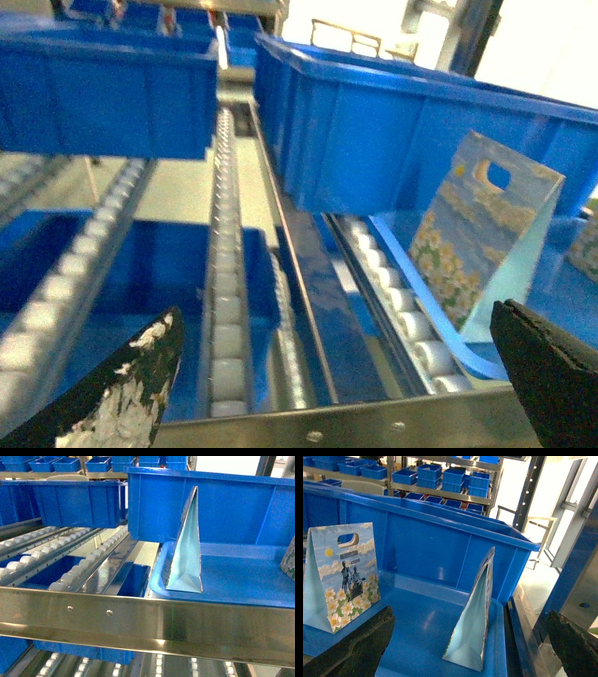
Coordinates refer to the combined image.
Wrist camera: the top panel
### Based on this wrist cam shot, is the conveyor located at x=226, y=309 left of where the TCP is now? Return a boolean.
true

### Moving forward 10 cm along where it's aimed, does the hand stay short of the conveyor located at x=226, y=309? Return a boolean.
true

